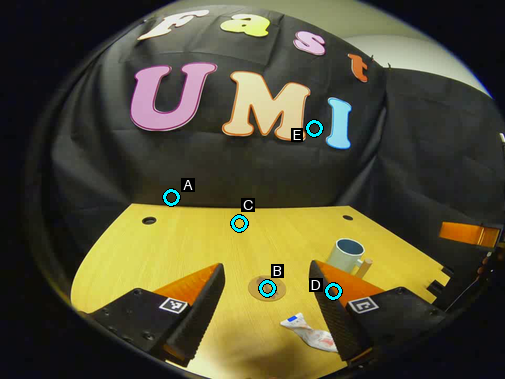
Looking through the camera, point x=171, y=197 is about sixty-four centimetres away.
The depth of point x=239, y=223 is sixty centimetres.
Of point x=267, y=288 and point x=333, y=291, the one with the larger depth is point x=267, y=288.
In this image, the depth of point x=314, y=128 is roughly sixty-seven centimetres.
